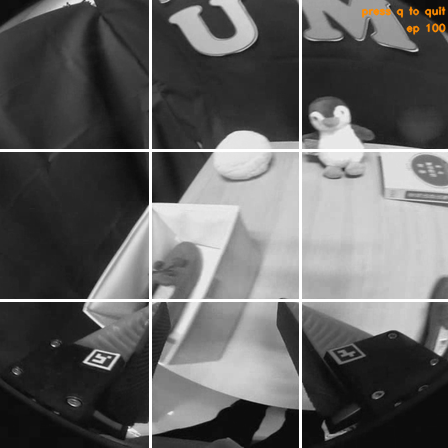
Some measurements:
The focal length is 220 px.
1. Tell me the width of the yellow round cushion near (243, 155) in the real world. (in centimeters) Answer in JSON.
{"answer_cm": 16.8}
